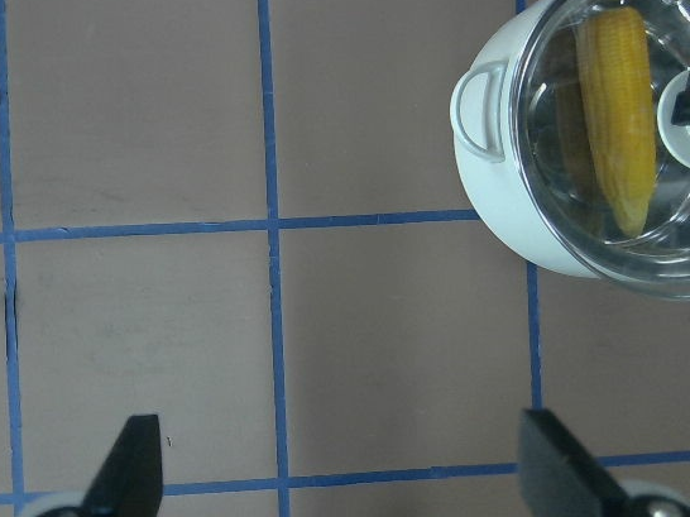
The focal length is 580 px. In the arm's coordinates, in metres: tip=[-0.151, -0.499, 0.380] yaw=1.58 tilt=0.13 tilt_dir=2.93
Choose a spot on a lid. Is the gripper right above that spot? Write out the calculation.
Lid: pixel (602, 94)
Spot straight below the gripper: (291, 286)
Gap right in the picture ≈ 0.247 m
Gap up in the picture ≈ 0.160 m
Picture right, in the arm's axes = (cos(yaw), sin(yaw)) = (cos(1.58), sin(1.58)) = (-0.009, 1.000)
Picture up, in the arm's axes = (-sin(yaw), cos(yaw)) = (-1.000, -0.009)
Move = gap right × picture right + gap up × picture up = 0.247 × (-0.009, 1.000) + 0.160 × (-1.000, -0.009) = (-0.162, 0.246) m
New position = tip + move = (-0.151, -0.499) + (-0.162, 0.246) = (-0.313, -0.253) m
Length of the move = √((-0.162)² + 0.246²) = 0.295 m
Lined up (within 0.02 m)? 0.295 ≥ 0.02, so no
